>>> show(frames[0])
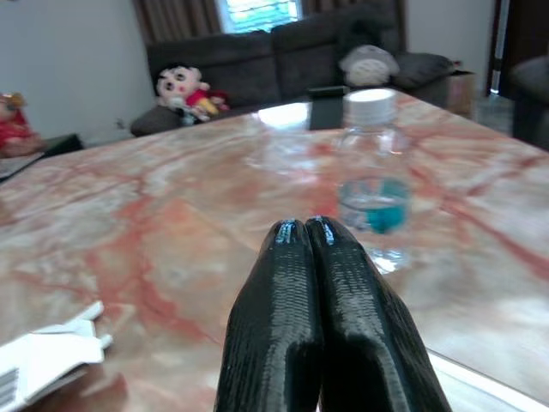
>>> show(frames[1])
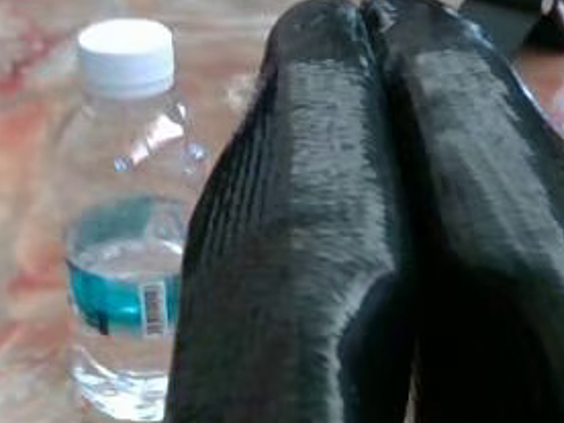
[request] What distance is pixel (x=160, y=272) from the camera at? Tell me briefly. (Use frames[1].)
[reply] 10in.
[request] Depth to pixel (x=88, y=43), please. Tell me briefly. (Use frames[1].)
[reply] 9in or so.
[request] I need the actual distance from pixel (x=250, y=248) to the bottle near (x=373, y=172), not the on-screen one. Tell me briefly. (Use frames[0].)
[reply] Roughly 6in.
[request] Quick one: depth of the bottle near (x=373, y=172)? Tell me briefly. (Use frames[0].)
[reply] Roughly 9in from the viewpoint.
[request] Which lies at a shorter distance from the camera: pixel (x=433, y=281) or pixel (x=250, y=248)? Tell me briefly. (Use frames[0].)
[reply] Pixel (x=433, y=281), it seems.
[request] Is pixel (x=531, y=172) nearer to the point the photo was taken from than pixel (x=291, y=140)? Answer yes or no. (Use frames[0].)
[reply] yes
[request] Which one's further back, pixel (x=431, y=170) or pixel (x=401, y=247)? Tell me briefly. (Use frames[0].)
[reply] Farther: pixel (x=431, y=170)
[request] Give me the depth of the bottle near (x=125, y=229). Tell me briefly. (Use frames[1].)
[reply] Approximately 10in.
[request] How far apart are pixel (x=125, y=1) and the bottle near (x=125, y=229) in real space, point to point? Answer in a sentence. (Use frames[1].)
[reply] That's roughly 22in.
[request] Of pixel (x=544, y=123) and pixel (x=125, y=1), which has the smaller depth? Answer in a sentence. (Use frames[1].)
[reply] Pixel (x=544, y=123) is closer.
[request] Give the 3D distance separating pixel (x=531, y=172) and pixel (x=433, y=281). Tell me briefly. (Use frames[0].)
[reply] 8in or so.
